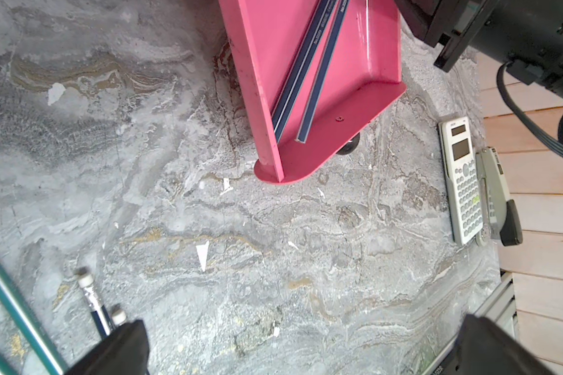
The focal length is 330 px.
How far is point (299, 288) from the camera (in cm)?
29.1
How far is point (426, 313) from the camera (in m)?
0.426
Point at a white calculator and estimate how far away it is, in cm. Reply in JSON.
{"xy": [456, 128], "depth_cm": 48.9}
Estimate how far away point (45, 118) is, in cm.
18.3
